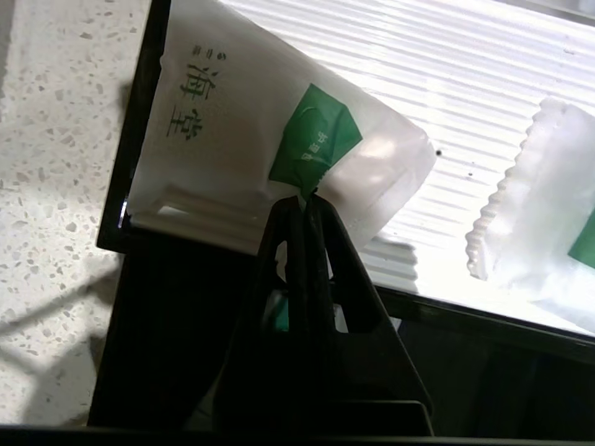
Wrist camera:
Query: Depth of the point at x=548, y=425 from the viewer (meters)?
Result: 0.192 meters
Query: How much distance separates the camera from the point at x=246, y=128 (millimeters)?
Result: 125 millimeters
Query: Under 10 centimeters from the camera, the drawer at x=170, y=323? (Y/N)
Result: N
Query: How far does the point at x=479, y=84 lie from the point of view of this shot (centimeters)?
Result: 14.9 centimeters
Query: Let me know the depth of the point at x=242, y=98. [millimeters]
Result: 124 millimeters
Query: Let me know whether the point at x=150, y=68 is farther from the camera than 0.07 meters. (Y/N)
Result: Y
